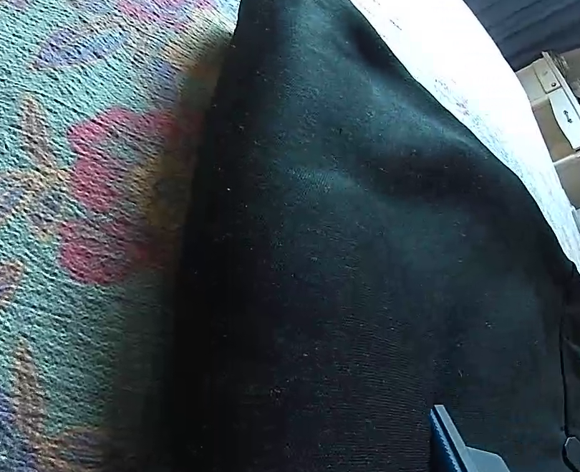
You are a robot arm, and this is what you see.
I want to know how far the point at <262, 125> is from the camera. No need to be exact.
I'd estimate 14 cm.
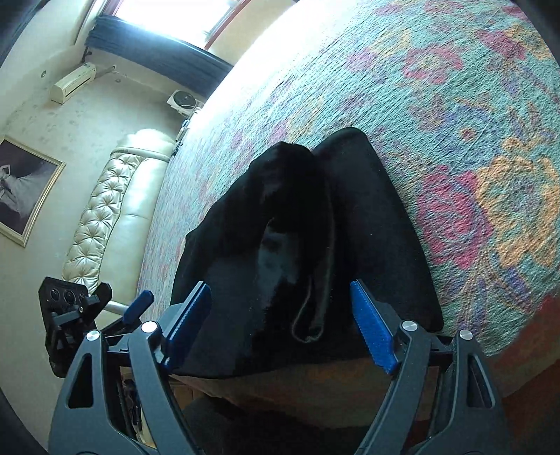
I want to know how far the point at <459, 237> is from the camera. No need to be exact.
I'd estimate 11 cm.
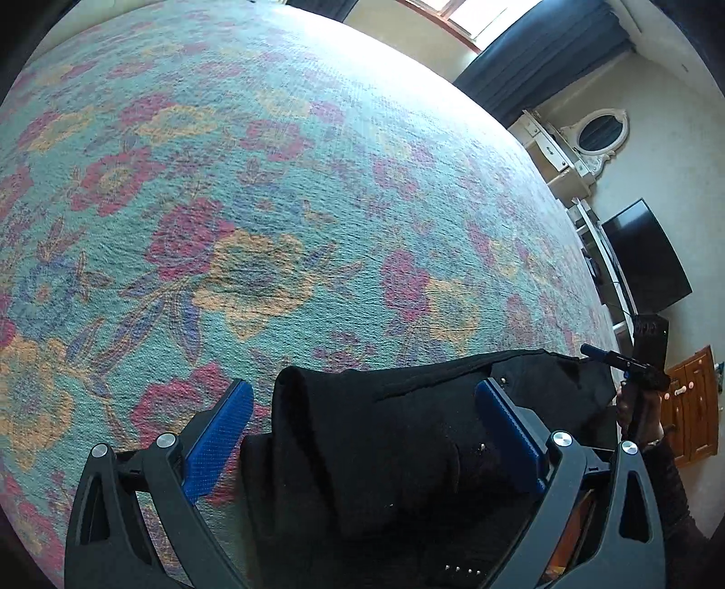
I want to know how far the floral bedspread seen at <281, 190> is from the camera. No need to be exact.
I'd estimate 21 cm.
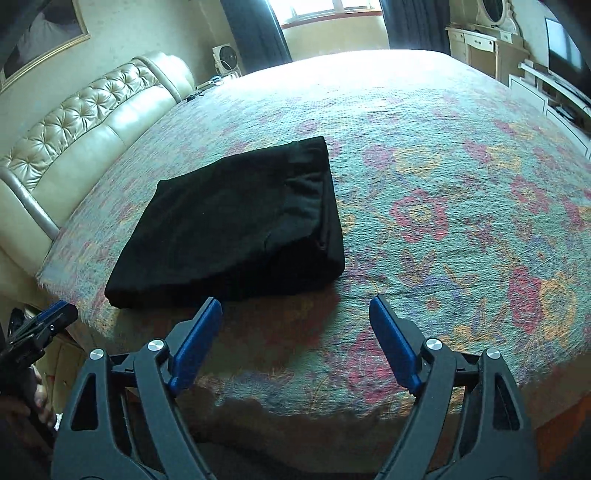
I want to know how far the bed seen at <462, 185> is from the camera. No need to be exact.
I'd estimate 24 cm.
